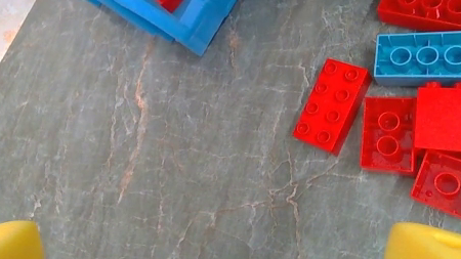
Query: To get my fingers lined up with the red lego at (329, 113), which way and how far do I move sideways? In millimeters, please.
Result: Right by 82 mm
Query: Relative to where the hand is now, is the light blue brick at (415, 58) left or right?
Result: Right
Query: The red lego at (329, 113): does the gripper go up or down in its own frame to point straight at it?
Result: Down
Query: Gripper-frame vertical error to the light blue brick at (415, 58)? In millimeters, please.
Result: Down by 27 mm
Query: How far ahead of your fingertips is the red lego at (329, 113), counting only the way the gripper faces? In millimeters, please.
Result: 180 mm
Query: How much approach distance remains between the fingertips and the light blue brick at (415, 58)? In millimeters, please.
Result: 187 mm
